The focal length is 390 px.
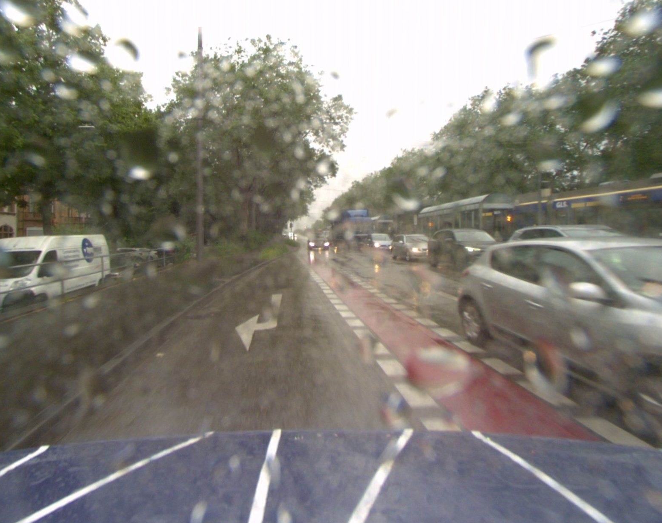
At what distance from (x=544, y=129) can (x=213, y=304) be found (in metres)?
51.9

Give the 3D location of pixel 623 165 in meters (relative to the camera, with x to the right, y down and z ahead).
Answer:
(25.04, -8.55, 37.38)

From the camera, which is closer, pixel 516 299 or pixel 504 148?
pixel 516 299

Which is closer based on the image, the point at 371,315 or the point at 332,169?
the point at 371,315

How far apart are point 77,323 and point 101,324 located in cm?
41

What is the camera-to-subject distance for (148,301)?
8.70m

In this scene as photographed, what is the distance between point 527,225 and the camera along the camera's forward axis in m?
20.8

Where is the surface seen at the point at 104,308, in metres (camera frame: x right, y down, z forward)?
(-4.90, 1.02, 7.84)

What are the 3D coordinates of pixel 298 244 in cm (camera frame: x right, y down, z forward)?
(-426, -205, 4640)

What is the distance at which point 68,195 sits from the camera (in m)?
19.3

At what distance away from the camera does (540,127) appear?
50.2 meters

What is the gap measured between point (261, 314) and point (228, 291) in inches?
140

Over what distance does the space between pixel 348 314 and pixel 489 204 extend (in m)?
13.5

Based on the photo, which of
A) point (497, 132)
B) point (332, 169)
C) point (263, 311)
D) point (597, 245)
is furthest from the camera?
point (497, 132)

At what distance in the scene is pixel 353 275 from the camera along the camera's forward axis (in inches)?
615

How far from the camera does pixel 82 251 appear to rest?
490 inches

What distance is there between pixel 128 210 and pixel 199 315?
2419 centimetres

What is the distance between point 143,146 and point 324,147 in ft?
63.5

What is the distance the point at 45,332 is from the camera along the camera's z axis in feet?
19.3

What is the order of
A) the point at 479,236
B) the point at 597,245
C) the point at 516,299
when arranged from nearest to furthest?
the point at 516,299
the point at 597,245
the point at 479,236

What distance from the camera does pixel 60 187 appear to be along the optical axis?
2179 cm

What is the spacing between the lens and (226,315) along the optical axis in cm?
802

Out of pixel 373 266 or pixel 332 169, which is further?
pixel 332 169
